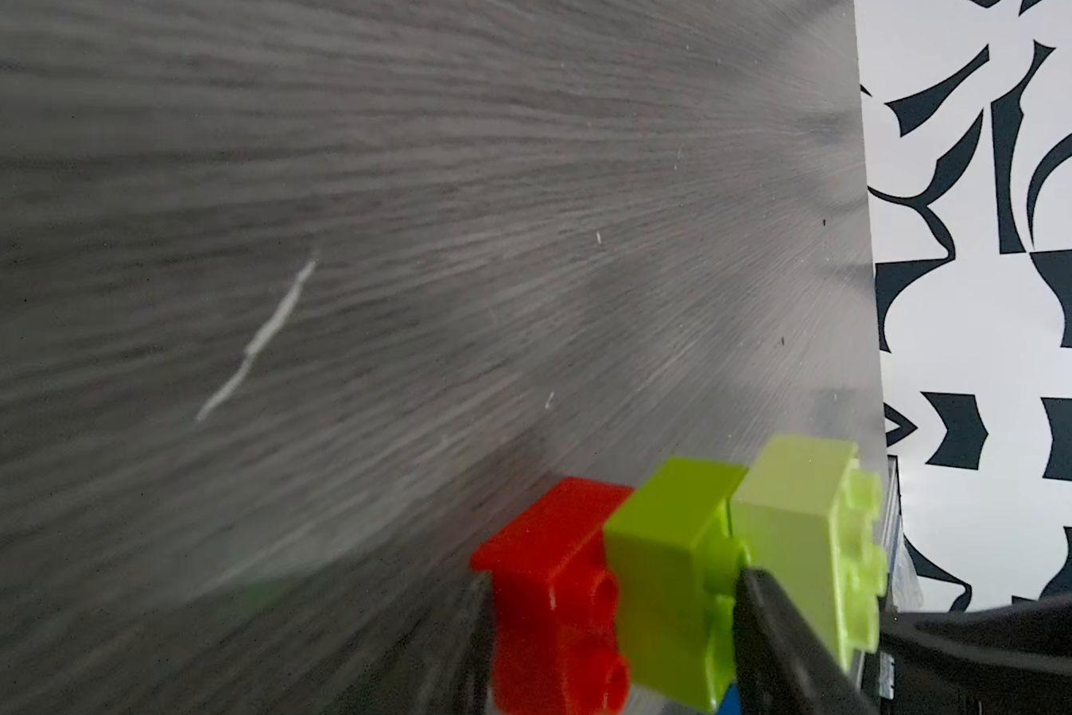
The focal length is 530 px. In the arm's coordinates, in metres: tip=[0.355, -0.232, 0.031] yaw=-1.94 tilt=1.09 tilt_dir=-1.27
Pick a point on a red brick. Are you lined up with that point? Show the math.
Red brick: at (550, 613)
Where the gripper would land, going straight down: (592, 611)
Gap right in the picture ≈ -0.014 m
Gap up in the picture ≈ 0.004 m
Picture right, in the arm's axes = (cos(yaw), sin(yaw)) = (cos(-1.94), sin(-1.94)) = (-0.361, -0.933)
Picture up, in the arm's axes = (-sin(yaw), cos(yaw)) = (0.933, -0.361)
Move = gap right × picture right + gap up × picture up = -0.014 × (-0.361, -0.933) + 0.004 × (0.933, -0.361) = (0.009, 0.012) m
Goal = tip + move = (0.355, -0.232) + (0.009, 0.012) = (0.364, -0.220) m
Distance to move = √(0.009² + 0.012²) = 0.015 m
Lined up (within 0.02 m)? 0.015 < 0.02, so yes
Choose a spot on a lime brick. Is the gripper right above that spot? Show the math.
Lime brick: at (674, 571)
Where the gripper would land, going straight down: (592, 611)
Gap right in the picture ≈ -0.001 m
Gap up in the picture ≈ 0.010 m
Picture right, in the arm's axes = (cos(yaw), sin(yaw)) = (cos(-1.94), sin(-1.94)) = (-0.361, -0.933)
Picture up, in the arm's axes = (-sin(yaw), cos(yaw)) = (0.933, -0.361)
Move = gap right × picture right + gap up × picture up = -0.001 × (-0.361, -0.933) + 0.010 × (0.933, -0.361) = (0.010, -0.003) m
Goal = tip + move = (0.355, -0.232) + (0.010, -0.003) = (0.365, -0.235) m
Distance to move = √(0.010² + (-0.003)²) = 0.010 m
Lined up (within 0.02 m)? 0.010 < 0.02, so yes
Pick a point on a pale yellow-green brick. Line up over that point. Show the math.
Pale yellow-green brick: at (805, 530)
Where the gripper would land, going straight down: (592, 611)
Gap right in the picture ≈ 0.012 m
Gap up in the picture ≈ 0.015 m
Picture right, in the arm's axes = (cos(yaw), sin(yaw)) = (cos(-1.94), sin(-1.94)) = (-0.361, -0.933)
Picture up, in the arm's axes = (-sin(yaw), cos(yaw)) = (0.933, -0.361)
Move = gap right × picture right + gap up × picture up = 0.012 × (-0.361, -0.933) + 0.015 × (0.933, -0.361) = (0.010, -0.017) m
Goal = tip + move = (0.355, -0.232) + (0.010, -0.017) = (0.365, -0.249) m
Distance to move = √(0.010² + (-0.017)²) = 0.01972 m
Lined up to begin with (within 0.02 m)? 0.01972 < 0.02, so yes
